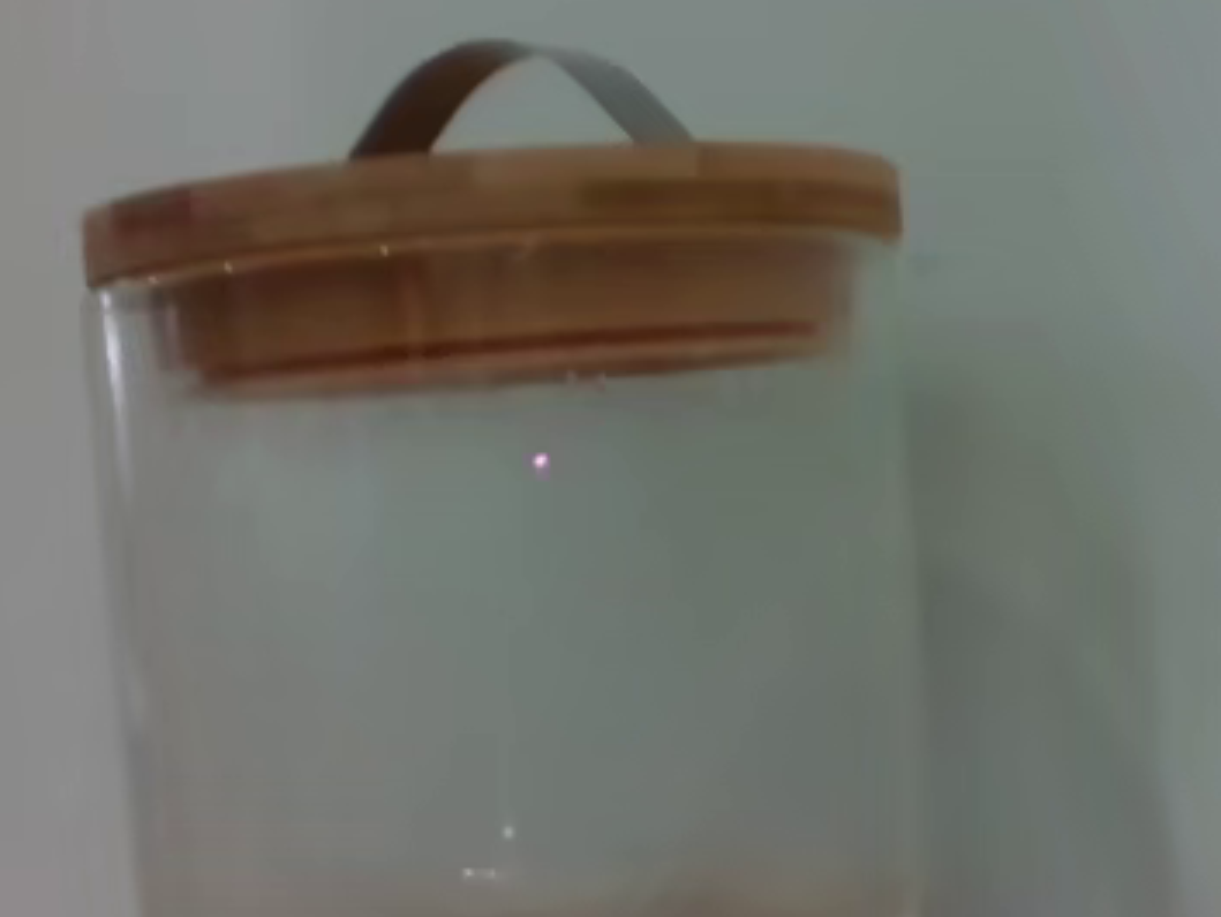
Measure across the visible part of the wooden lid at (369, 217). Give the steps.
Physical size ≈ 14.0 cm
Endpoints: (83, 234), (898, 188)
Size in the image = √((898 − 83)² + (234 − 188)²) = 816 px
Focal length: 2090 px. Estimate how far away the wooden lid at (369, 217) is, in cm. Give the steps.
Distance = focal length × physical size / size in the image = 2090 × 14.0 / 816 = 35.9 cm
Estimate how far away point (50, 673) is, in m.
0.734
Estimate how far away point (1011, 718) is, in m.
0.483
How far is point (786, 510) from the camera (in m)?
0.374
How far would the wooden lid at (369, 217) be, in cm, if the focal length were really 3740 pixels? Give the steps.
Distance = focal length × physical size / size in the image = 3740 × 14.0 / 816 = 64.2 cm
